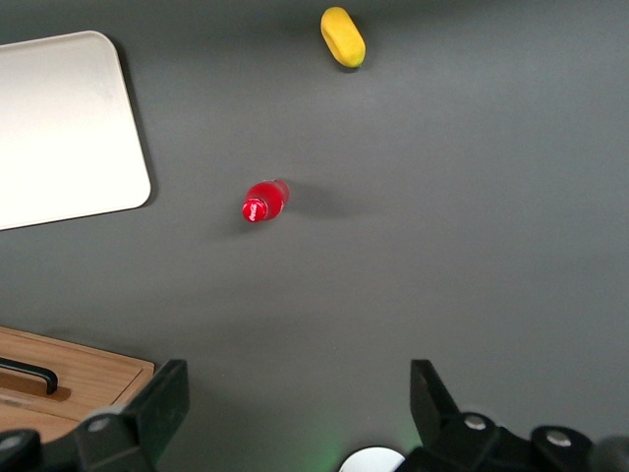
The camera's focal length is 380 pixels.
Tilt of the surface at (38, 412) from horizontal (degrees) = 88
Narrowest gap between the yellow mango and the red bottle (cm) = 19.1
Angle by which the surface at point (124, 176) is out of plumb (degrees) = 90
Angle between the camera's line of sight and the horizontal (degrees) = 77
